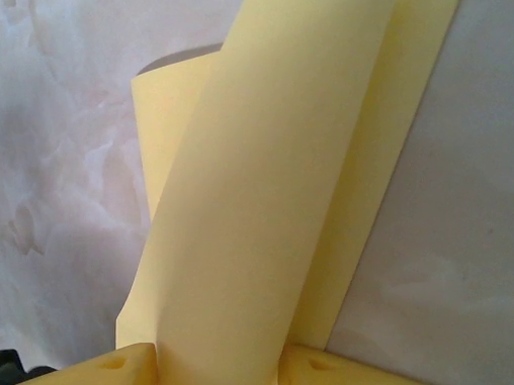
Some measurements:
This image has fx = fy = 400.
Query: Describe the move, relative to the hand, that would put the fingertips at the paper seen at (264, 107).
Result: Right 0.8 centimeters, up 5.8 centimeters, forward 0.6 centimeters.
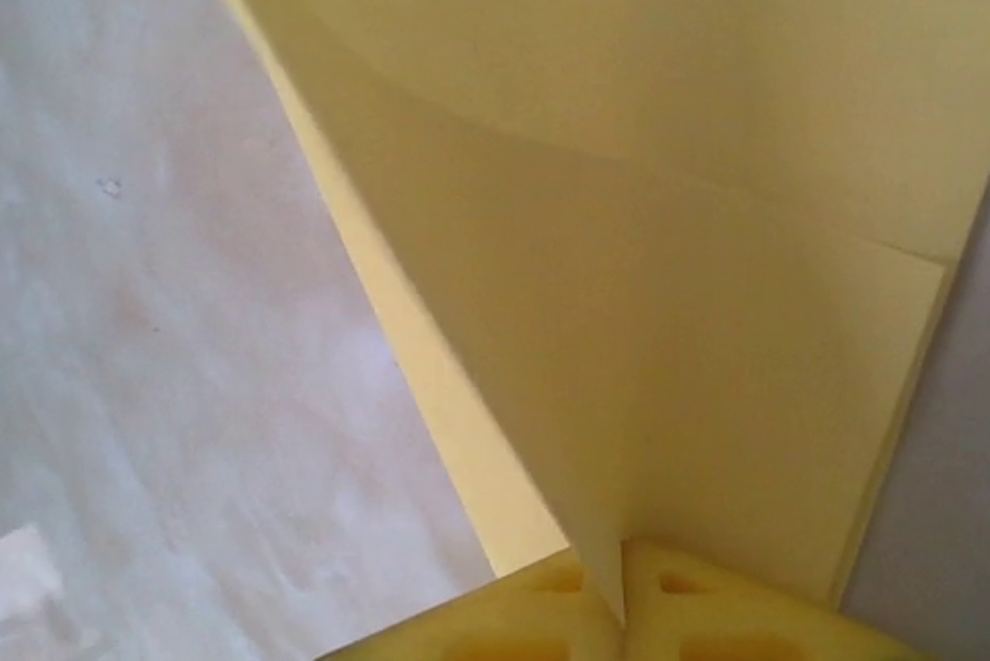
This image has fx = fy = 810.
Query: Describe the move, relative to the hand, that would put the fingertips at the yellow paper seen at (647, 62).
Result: Right 0.3 centimeters, up 5.6 centimeters, forward 1.6 centimeters.
